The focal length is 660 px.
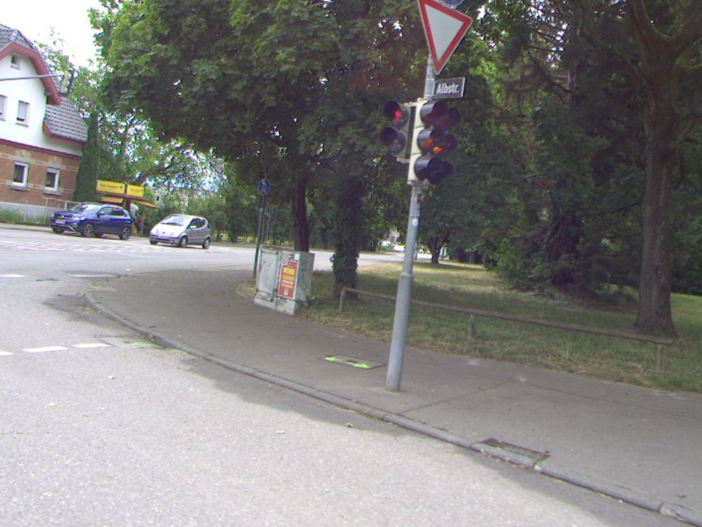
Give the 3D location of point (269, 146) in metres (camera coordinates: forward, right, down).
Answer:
(14.64, -1.72, -2.42)

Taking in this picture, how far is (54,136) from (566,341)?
108ft

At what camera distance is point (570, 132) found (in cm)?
1082

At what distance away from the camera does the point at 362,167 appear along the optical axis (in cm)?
1056

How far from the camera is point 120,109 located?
13.3m

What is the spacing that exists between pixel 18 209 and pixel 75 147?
16.5 feet

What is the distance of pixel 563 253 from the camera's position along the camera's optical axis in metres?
22.9

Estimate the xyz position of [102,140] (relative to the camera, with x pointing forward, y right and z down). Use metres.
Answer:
(44.10, -15.64, -7.52)

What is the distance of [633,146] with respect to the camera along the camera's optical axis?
19.6m

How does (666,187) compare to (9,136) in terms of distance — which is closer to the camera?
(666,187)

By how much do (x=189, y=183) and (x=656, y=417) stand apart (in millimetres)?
49646

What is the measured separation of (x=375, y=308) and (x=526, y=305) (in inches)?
282

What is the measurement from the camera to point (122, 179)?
160ft

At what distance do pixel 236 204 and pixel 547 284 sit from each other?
33.8 meters

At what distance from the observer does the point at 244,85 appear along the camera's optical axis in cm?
1113

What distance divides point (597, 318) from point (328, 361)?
10.2 m

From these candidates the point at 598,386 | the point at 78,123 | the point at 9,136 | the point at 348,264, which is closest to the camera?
the point at 598,386

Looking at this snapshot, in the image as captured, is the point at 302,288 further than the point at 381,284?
No

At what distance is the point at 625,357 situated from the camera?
990 centimetres

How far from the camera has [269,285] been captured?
12827mm

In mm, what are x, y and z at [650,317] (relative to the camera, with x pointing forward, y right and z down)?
(12449, 5868, 1024)

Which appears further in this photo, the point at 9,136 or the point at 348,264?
the point at 9,136

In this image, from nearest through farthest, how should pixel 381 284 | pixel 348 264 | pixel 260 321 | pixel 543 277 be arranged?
pixel 260 321 → pixel 348 264 → pixel 381 284 → pixel 543 277
